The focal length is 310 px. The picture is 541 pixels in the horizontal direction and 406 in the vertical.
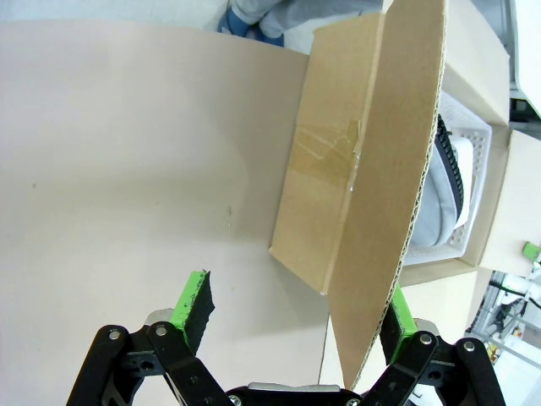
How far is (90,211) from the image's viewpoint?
242 millimetres

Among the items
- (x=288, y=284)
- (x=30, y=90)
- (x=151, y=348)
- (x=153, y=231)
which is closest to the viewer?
(x=151, y=348)

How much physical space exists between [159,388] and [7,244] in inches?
9.70

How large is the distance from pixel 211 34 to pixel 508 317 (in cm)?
241.4

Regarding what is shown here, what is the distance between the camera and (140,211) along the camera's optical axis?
26.5cm

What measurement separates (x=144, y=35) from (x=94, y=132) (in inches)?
3.75

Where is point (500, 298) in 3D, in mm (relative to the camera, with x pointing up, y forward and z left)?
(-516, 1346, -1305)

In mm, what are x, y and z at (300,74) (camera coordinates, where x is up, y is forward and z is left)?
(141, 302, -31)

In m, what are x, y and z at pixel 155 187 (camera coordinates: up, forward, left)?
(0.018, 0.266, 0.104)

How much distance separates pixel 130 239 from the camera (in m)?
0.266

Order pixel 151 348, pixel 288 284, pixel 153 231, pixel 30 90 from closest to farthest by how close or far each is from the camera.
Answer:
1. pixel 151 348
2. pixel 30 90
3. pixel 153 231
4. pixel 288 284

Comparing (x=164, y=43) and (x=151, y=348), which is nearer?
(x=151, y=348)

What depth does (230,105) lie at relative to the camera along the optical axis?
278 mm

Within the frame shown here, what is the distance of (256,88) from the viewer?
28.5cm

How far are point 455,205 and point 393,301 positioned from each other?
0.265m

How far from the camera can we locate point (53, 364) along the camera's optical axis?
0.817ft

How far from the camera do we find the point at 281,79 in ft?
0.966

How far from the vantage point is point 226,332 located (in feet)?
1.137

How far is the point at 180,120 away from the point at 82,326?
0.758ft

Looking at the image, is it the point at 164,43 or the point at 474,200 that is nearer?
the point at 164,43

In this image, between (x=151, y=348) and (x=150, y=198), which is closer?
(x=151, y=348)

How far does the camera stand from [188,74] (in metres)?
0.252

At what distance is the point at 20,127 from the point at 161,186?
0.145 metres
